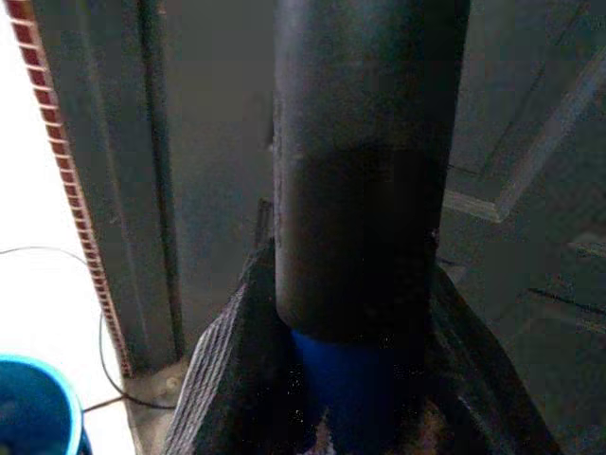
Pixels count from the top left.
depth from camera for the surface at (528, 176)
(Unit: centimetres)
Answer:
32.7
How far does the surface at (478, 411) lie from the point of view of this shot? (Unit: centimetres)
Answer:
5.6
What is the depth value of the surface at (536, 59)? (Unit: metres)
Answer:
0.270
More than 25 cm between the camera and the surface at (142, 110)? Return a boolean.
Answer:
true
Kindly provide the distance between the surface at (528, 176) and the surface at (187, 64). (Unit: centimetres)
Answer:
31.1
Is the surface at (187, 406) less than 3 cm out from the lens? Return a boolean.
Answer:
false
